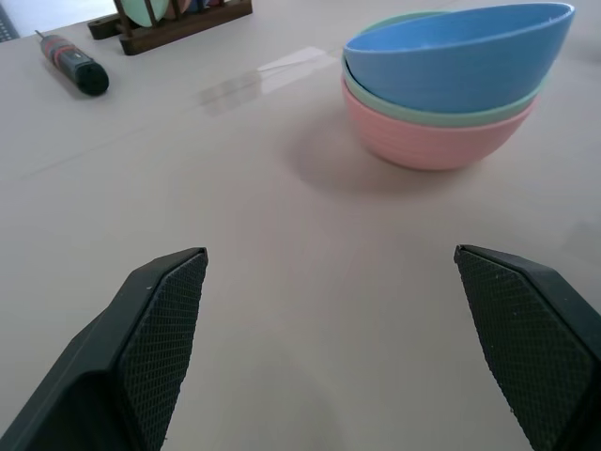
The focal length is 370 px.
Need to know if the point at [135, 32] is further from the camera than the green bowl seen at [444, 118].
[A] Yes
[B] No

A

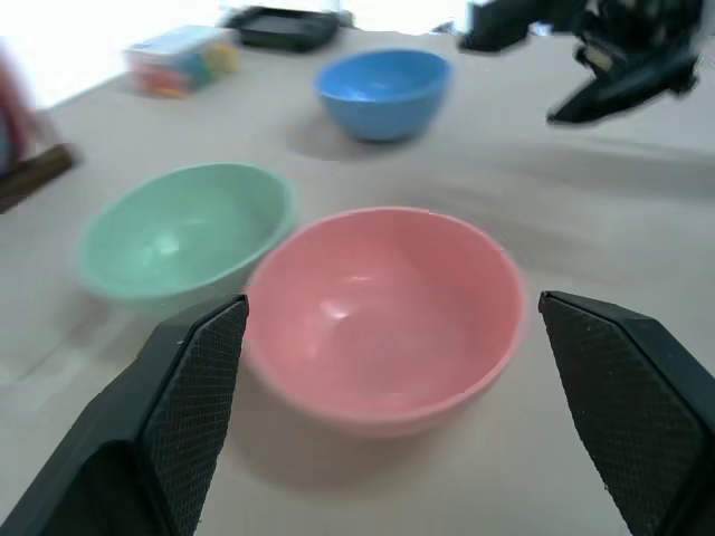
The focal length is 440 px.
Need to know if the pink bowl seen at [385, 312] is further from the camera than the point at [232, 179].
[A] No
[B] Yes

A

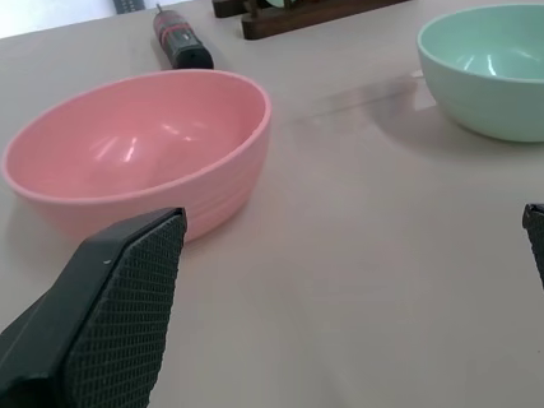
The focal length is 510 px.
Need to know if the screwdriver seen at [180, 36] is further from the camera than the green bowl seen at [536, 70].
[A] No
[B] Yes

B

